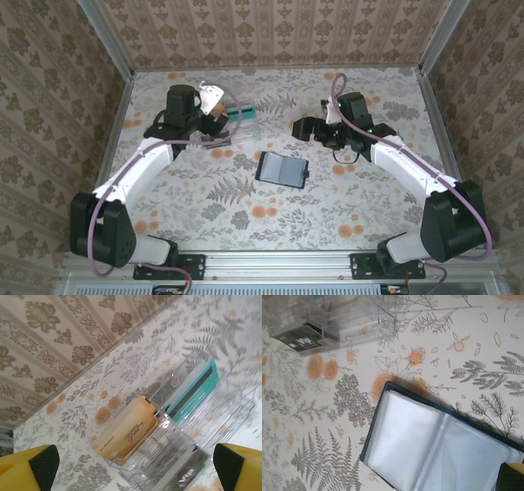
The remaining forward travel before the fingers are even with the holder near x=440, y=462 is 11.3 centimetres.
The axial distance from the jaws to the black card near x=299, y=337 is 29.0 centimetres.
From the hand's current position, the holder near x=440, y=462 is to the right.
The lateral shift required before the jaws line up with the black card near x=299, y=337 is 10.0 centimetres to the left.
